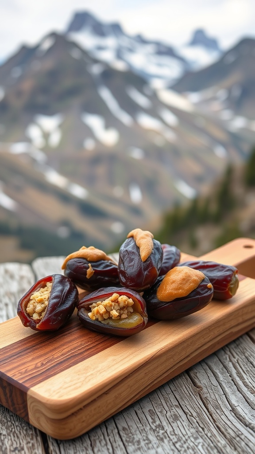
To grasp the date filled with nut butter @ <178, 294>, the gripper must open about 30 mm.
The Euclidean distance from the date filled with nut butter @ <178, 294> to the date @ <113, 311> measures 44 mm.
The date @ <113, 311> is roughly 28 mm across.
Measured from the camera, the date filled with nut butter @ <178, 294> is 429 mm away.
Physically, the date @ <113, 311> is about 43 mm in length.
